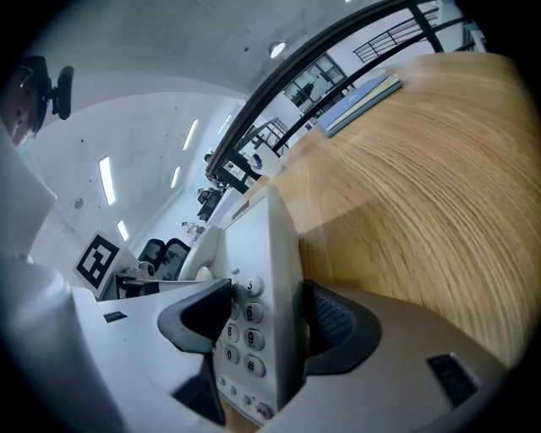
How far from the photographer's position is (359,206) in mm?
111

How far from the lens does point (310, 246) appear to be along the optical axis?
0.447 feet

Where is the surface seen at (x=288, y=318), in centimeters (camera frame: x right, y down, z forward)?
(1.1, 6.0, 6.4)

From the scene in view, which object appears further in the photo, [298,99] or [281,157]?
[298,99]

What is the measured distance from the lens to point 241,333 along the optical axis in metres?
0.073

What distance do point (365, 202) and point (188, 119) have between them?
4931 millimetres

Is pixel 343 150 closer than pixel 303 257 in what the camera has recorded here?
No

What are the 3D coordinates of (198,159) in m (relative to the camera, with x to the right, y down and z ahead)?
(-2.728, -2.213, 4.282)

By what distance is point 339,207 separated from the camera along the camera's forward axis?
13.2 centimetres

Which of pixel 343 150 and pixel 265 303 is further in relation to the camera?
pixel 343 150

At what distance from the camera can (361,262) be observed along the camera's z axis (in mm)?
84

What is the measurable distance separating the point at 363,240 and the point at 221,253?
0.456ft

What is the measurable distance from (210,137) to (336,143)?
198.74 inches

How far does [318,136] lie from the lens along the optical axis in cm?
29.3

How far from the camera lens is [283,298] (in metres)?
0.070

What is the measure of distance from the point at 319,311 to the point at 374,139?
209 mm

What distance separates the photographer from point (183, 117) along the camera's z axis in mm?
2809

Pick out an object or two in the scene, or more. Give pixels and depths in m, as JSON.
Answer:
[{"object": "telephone", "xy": [259, 278], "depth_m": 0.082}]
